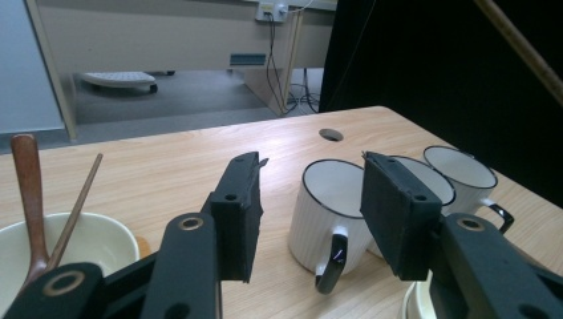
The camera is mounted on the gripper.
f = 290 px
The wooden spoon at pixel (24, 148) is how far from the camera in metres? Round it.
0.23

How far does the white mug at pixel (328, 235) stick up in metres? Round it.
0.09

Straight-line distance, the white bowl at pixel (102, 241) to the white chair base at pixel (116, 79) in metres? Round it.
1.79

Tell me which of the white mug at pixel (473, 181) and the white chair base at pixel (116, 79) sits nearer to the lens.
white mug

